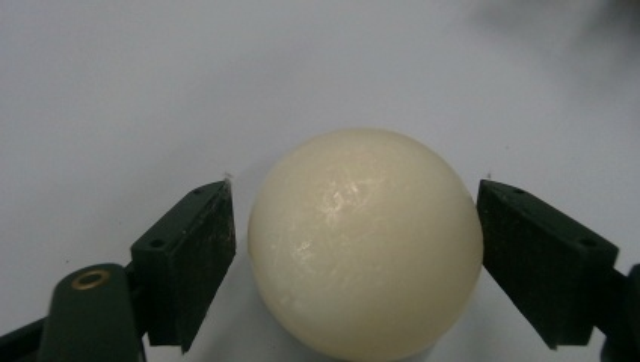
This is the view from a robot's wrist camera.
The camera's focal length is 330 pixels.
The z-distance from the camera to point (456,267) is 8.4 centimeters.
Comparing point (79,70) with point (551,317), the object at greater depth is point (79,70).
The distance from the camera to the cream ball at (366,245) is 8.3 centimeters.
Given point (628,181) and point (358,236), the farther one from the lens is point (628,181).
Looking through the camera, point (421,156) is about 9.8 centimeters away.
